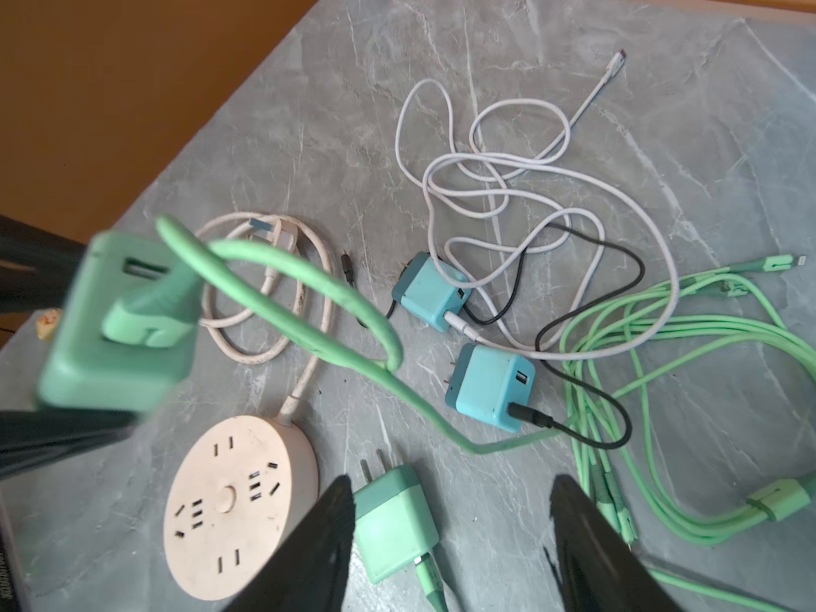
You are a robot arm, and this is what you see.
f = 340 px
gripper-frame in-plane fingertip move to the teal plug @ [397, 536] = left 2.9 centimetres, then down 11.4 centimetres
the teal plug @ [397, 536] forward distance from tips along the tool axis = 5.5 centimetres
